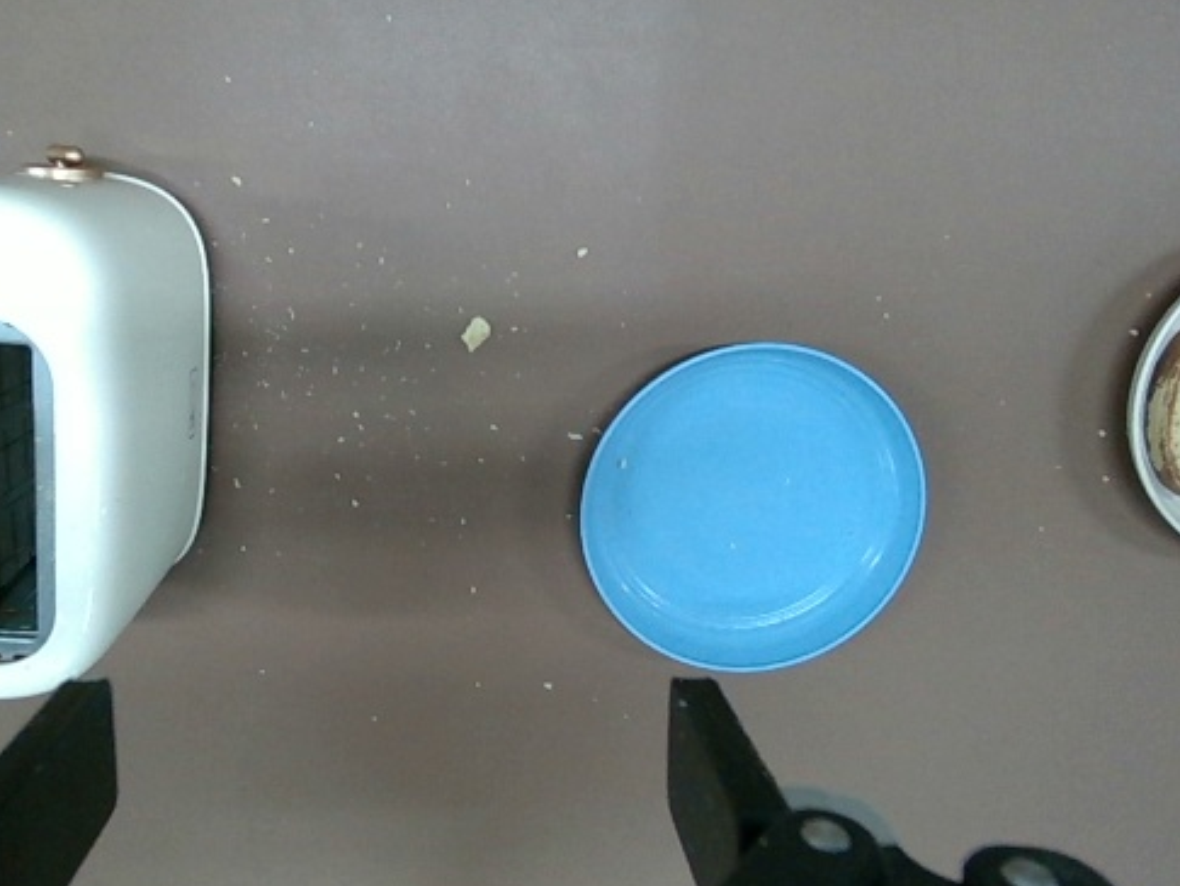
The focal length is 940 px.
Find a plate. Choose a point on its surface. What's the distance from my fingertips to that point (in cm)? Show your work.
Where the fingertips would meet: at (395, 698), depth: about 16.4 cm
Plate: at (756, 484), depth: about 54.7 cm
Forward = object depth - fingertip depth = 54.7 - 16.4 = 38.3 cm
Right of the fingertips: about 18.6 cm
Down from the fingertips: about 2.0 cm
Distance = sqrt(forward^2 + right^2 + down^2) = sqrt(38.3^2 + 18.6^2 + 2.0^2) = 42.6 cm
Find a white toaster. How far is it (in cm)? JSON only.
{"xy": [49, 282], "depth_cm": 36.8}
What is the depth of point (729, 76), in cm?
51.0
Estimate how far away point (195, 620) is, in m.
0.568
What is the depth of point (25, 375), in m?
0.429
